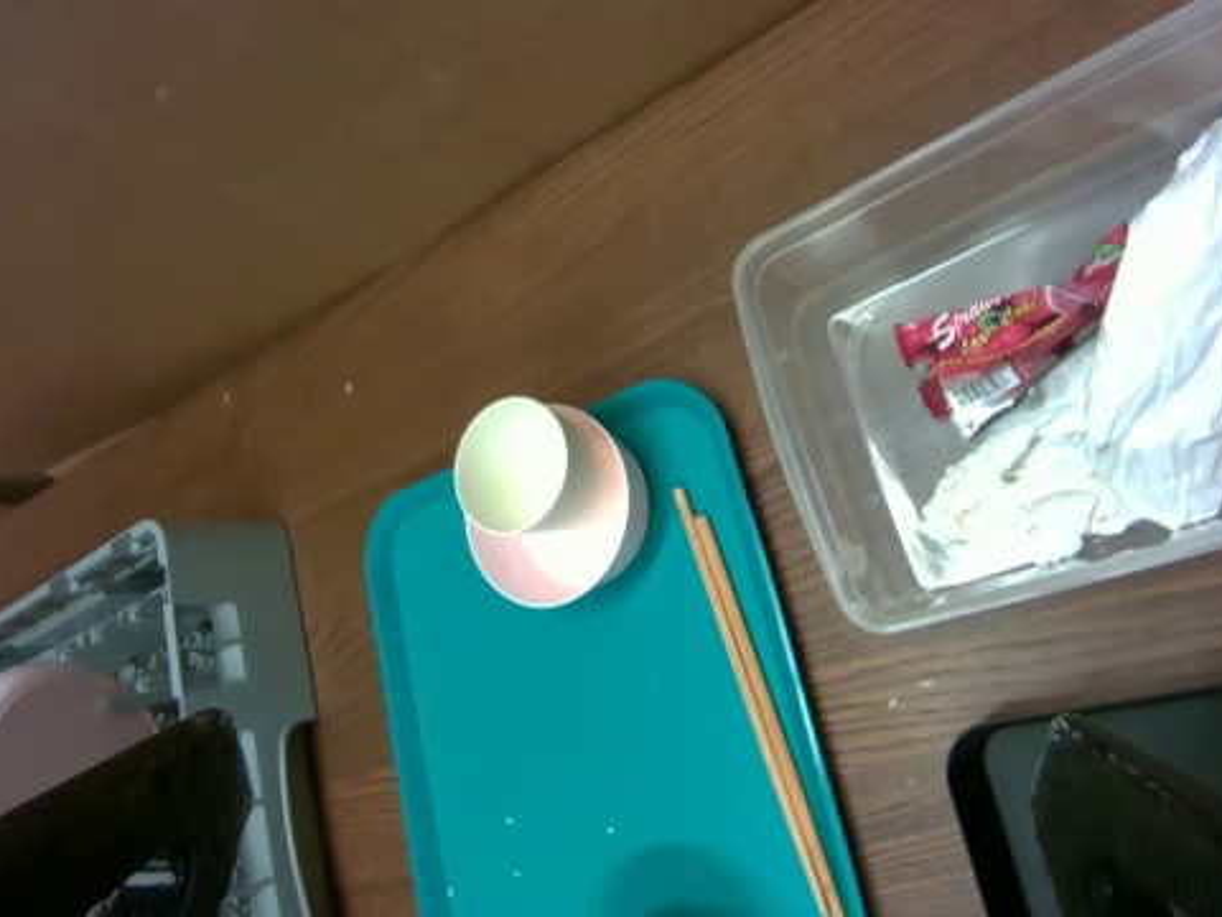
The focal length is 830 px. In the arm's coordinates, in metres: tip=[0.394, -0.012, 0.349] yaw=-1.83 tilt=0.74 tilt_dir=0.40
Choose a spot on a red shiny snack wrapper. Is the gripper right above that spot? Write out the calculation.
Red shiny snack wrapper: at (986, 347)
Where the gripper would land: (998, 611)
Error right in the image ≈ 0.006 m
Error up in the image ≈ 0.122 m
Image right, in the arm's axes = (cos(yaw), sin(yaw)) = (cos(-1.83), sin(-1.83)) = (-0.256, -0.967)
Image up, in the arm's axes = (-sin(yaw), cos(yaw)) = (0.967, -0.256)
Move = error right * image right + error up * image up = 0.006 * (-0.256, -0.967) + 0.122 * (0.967, -0.256) = (0.116, -0.037) m
Target = tip + move = (0.394, -0.012) + (0.116, -0.037) = (0.510, -0.049) m
Length of the move = sqrt(0.116^2 + (-0.037)^2) = 0.122 m
Lined up (within 0.02 m)? 0.122 >= 0.02, so no
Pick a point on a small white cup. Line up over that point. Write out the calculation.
Small white cup: at (523, 467)
Where the gripper would land: (998, 611)
Error right in the image ≈ -0.229 m
Error up in the image ≈ 0.076 m
Image right, in the arm's axes = (cos(yaw), sin(yaw)) = (cos(-1.83), sin(-1.83)) = (-0.256, -0.967)
Image up, in the arm's axes = (-sin(yaw), cos(yaw)) = (0.967, -0.256)
Move = error right * image right + error up * image up = -0.229 * (-0.256, -0.967) + 0.076 * (0.967, -0.256) = (0.132, 0.202) m
Target = tip + move = (0.394, -0.012) + (0.132, 0.202) = (0.526, 0.190) m
Length of the move = sqrt(0.132^2 + 0.202^2) = 0.241 m
Lined up already (within 0.02 m)? 0.241 >= 0.02, so no
